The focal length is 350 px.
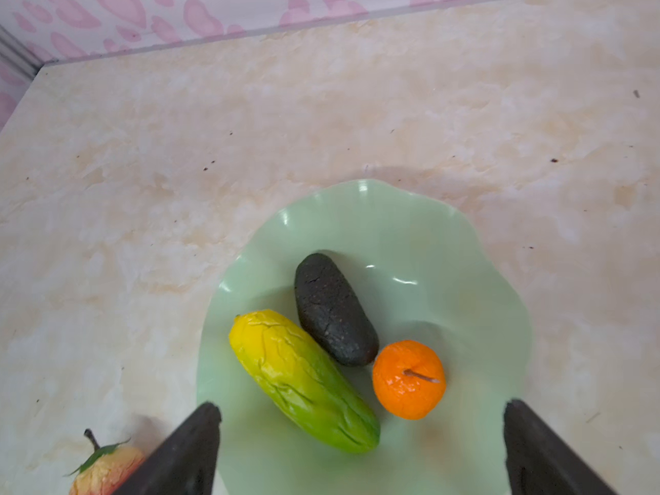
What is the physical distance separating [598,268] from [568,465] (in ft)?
0.79

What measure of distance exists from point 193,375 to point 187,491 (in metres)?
0.27

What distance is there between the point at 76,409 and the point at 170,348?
0.10 meters

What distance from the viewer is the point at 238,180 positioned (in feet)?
1.31

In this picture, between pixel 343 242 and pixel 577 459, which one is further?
pixel 343 242

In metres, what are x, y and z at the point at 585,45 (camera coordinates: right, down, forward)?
(0.257, -0.191, 0.315)

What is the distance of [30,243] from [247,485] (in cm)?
44.0

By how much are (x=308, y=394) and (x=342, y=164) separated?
215 mm

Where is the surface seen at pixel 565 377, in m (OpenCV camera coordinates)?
(0.166, 0.085, 0.235)

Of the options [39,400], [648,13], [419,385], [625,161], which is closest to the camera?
[419,385]

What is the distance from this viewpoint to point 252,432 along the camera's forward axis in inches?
10.01

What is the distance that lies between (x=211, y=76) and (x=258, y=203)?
23.0 cm

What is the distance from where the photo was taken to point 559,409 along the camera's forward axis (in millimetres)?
231

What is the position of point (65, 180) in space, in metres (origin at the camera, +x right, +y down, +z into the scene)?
(-0.362, -0.089, 0.503)

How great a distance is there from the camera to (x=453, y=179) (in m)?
0.31

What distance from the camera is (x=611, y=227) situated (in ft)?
0.83

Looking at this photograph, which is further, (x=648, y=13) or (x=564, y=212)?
(x=648, y=13)

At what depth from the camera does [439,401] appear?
232 mm

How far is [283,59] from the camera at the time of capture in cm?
45.0

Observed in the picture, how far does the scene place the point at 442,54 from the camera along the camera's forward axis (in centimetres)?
36.9

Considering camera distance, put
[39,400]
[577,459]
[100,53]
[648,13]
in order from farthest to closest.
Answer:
[100,53] > [39,400] > [648,13] > [577,459]

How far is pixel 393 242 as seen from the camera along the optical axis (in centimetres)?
27.7

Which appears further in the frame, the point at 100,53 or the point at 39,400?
the point at 100,53
